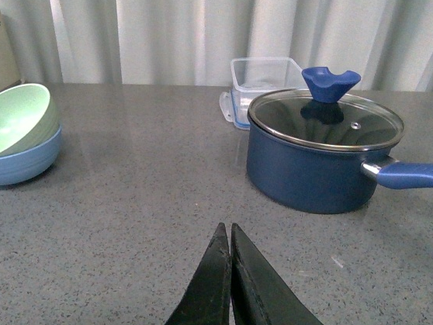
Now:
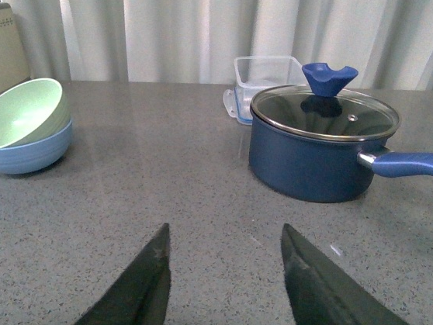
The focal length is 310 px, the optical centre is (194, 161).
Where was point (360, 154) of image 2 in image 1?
[363, 164]
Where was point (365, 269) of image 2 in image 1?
[370, 288]
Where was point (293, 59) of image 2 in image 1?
[291, 61]
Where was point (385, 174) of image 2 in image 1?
[390, 185]
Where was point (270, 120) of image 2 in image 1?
[268, 128]
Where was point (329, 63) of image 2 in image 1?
[329, 66]
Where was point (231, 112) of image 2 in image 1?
[228, 116]
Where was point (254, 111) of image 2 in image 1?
[252, 118]
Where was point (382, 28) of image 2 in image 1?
[381, 28]
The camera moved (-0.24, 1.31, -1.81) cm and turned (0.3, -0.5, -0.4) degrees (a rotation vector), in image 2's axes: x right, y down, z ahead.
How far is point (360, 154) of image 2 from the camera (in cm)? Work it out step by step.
Same point in image 1: (363, 164)
Lens distortion: small
Corrected for the turn = (363, 164) rotated by (-0.3, 0.5, 0.4) degrees = (367, 167)
Shift in y = 167 − 154 = 13 px
Pixels from centre = 167 − 161 = 6 px
Depth = (focal length × move down − pixels from centre × move ahead) ÷ shift = (310 × 1.31 − 6 × (-1.81)) ÷ 13 = (406.1 − (-10.86)) ÷ 13 = 416.96 ÷ 13 = 32.1 cm
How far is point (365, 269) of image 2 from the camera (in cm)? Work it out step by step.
Same point in image 1: (370, 288)
Lens distortion: small
Corrected for the turn = (370, 288) rotated by (-0.3, 0.5, 0.4) degrees = (373, 292)
Shift in y = 292 − 269 = 23 px
Pixels from centre = 292 − 161 = 131 px
Depth = (focal length × move down − pixels from centre × move ahead) ÷ shift = (310 × 1.31 − 131 × (-1.81)) ÷ 23 = (406.1 − (-237.11)) ÷ 23 = 643.21 ÷ 23 = 28.0 cm
